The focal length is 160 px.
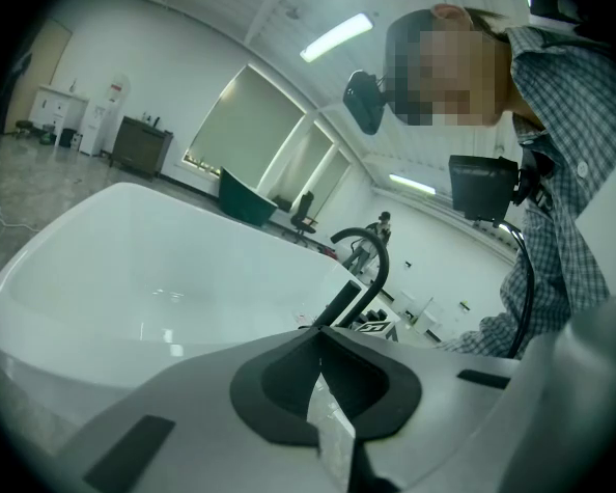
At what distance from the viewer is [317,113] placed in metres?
3.19

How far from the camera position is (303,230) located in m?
3.91

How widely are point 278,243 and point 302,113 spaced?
3814mm

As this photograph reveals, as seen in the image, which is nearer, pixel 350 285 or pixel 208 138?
pixel 350 285

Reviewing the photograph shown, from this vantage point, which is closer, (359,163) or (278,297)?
(278,297)

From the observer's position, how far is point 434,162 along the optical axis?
99.10 inches

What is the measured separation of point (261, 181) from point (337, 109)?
2474 mm

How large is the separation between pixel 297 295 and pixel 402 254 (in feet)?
13.85

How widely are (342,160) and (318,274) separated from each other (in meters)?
4.11

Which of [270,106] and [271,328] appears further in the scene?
[270,106]

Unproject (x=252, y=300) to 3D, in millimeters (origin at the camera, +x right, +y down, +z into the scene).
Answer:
(-390, 379, 1033)

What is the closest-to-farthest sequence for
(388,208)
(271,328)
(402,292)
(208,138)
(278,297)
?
(271,328) < (278,297) < (208,138) < (402,292) < (388,208)

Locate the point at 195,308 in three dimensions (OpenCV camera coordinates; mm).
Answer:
(-635, 349, 740)

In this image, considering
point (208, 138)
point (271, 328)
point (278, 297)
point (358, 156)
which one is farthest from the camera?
point (358, 156)

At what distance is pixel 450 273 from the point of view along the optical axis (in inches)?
127.81

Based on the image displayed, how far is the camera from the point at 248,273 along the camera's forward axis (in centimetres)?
96.2

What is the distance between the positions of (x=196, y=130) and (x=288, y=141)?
6.644 ft

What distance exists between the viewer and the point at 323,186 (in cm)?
438.5

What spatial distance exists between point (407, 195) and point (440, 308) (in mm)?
3375

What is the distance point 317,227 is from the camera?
15.999ft

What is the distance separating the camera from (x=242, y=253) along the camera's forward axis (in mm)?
898

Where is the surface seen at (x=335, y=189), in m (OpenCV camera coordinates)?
(0.829, -1.737, 4.540)

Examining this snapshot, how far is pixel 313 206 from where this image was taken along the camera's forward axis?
4569 mm
